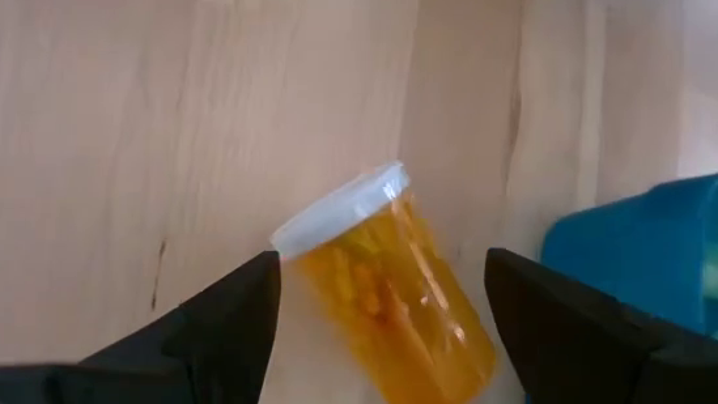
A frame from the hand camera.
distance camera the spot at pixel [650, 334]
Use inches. 2.6
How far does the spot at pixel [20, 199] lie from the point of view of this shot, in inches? 4.7
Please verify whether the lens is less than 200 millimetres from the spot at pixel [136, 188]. Yep
